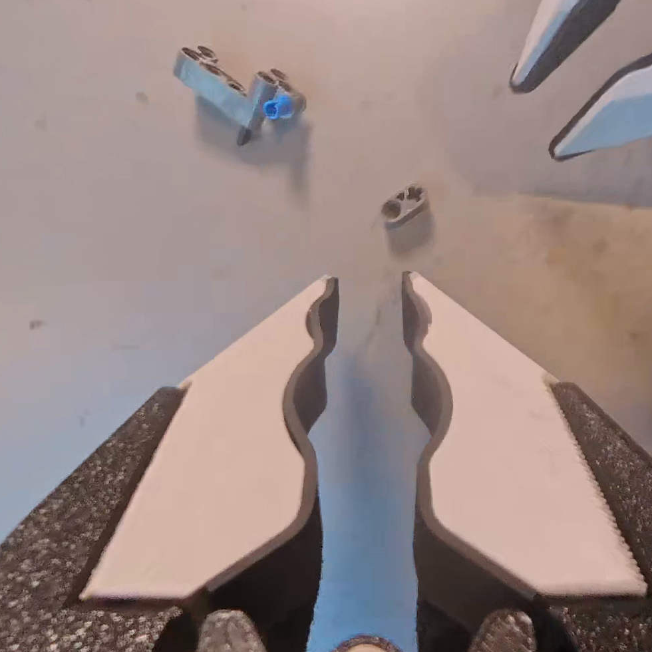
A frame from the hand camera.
Work out how far point (384, 358) is from the camera's viewpoint. [mm]
169 mm
How far off is point (86, 333) from whoever took this picture? [mm]
195 mm
Check if point (243, 21) is closer to camera than point (254, 525). Return a boolean.
False
Find the real distance, not the image one, between point (437, 572) and point (254, 525). [mm]
26 mm
